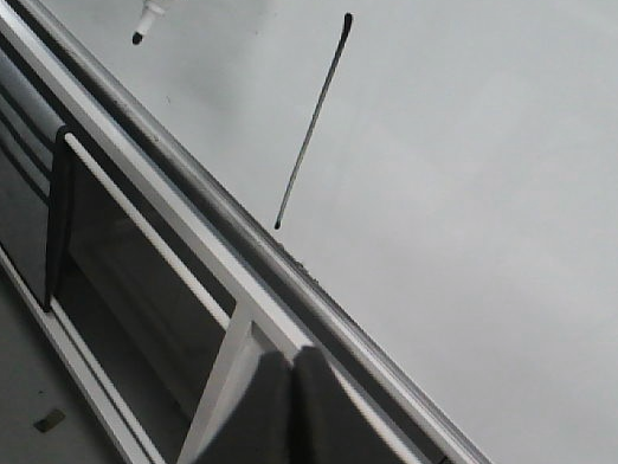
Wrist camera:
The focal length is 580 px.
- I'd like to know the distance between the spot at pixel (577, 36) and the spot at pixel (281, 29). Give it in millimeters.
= 175
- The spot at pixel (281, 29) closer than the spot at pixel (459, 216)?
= no
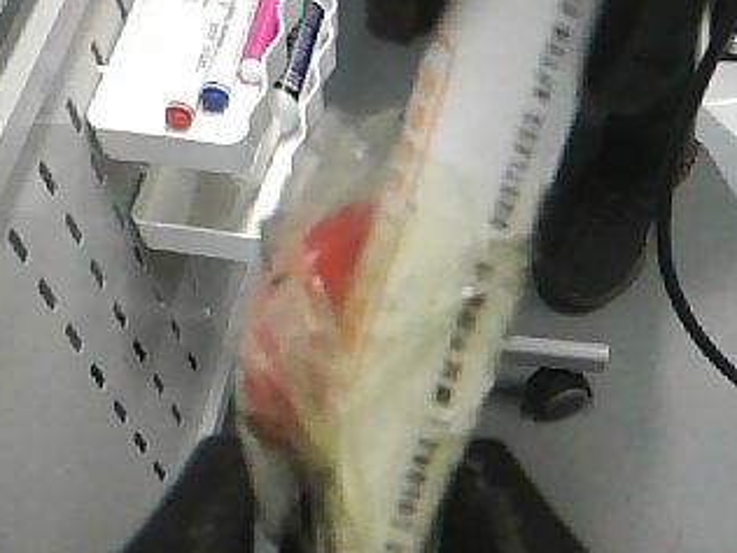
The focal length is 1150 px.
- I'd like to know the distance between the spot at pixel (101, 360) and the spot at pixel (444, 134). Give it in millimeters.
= 561
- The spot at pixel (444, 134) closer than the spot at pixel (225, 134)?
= yes
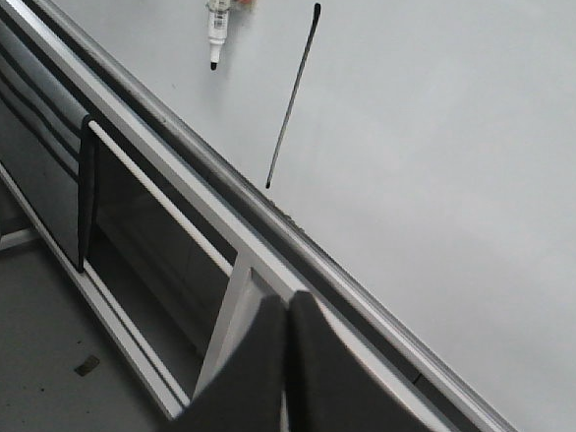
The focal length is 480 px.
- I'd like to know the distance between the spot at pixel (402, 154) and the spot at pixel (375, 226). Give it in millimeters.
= 58
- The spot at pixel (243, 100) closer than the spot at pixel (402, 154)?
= no
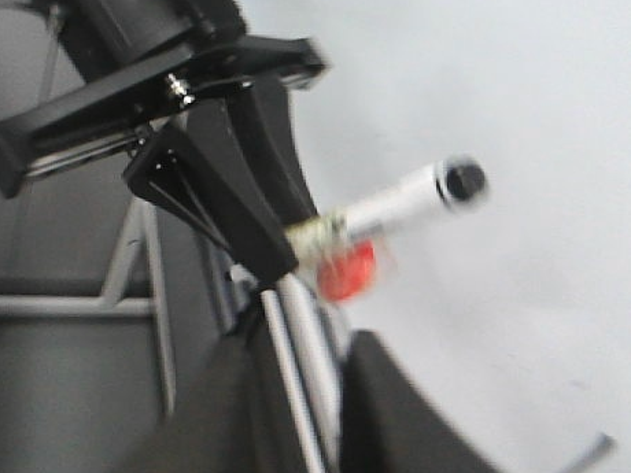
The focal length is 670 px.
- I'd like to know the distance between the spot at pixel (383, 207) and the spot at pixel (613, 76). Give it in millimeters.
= 159
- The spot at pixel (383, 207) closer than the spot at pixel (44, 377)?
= yes
